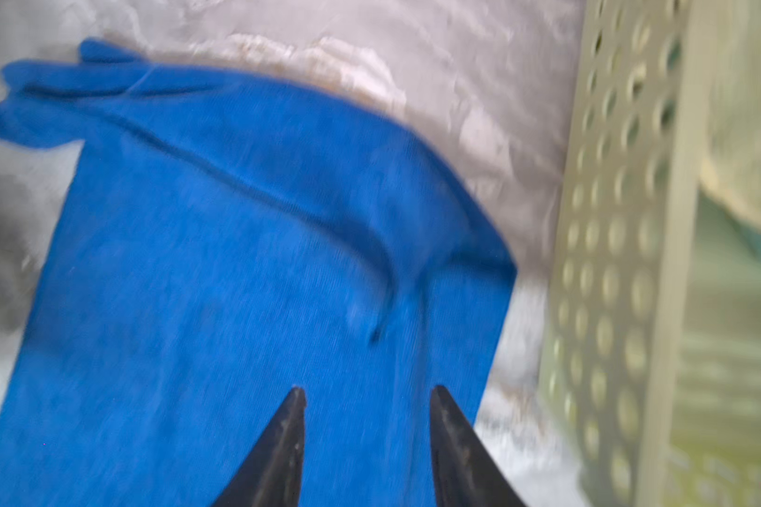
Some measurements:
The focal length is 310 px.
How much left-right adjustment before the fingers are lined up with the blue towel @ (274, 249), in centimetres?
5.0 centimetres to the left, approximately.

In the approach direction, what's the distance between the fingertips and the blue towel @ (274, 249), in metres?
Around 0.088 metres forward.

